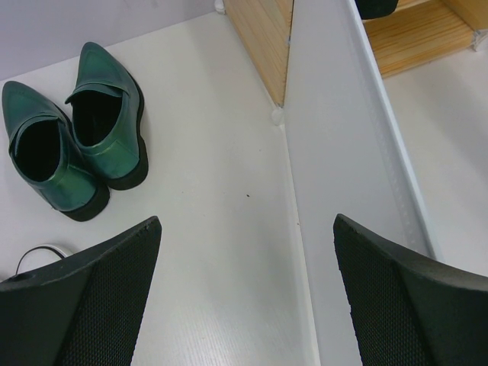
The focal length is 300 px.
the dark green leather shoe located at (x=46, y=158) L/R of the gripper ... left
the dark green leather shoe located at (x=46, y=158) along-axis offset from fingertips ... 22.9 cm
